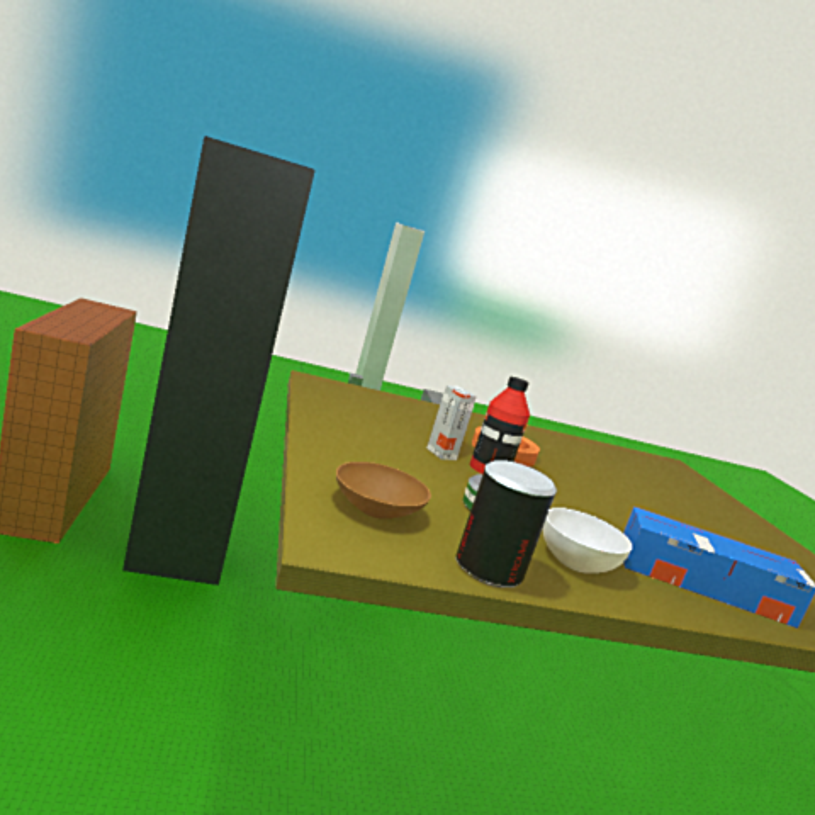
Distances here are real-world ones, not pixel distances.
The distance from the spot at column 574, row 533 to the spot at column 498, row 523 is 20 centimeters.
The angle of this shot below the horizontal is 15°.
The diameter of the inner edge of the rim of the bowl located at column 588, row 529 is 10 centimeters.
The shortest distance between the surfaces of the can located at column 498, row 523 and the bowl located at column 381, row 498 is 5 centimeters.
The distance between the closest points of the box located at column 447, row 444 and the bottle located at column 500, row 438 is 2 centimeters.
